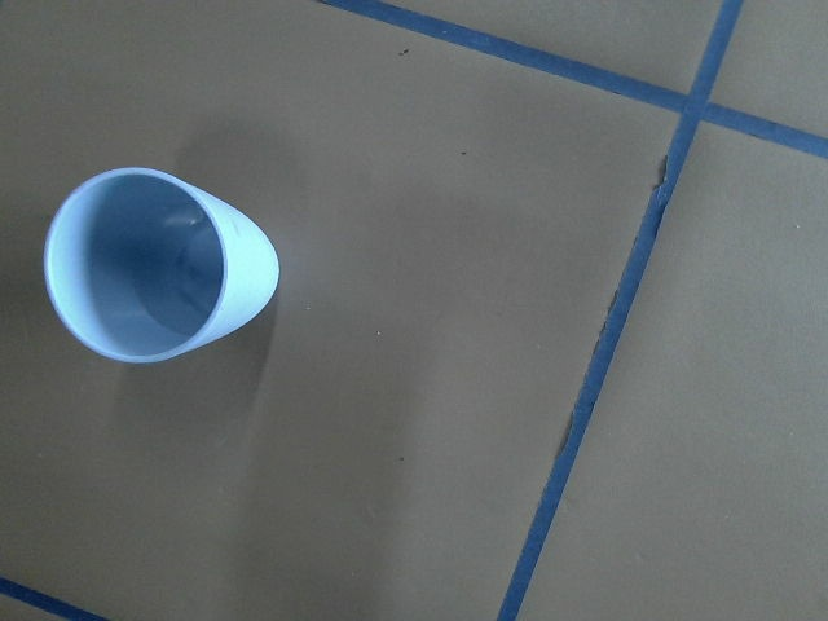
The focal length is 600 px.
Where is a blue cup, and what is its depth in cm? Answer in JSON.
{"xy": [157, 268], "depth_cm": 31.5}
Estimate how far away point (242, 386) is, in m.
0.350
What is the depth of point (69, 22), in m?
0.347
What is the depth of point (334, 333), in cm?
34.3
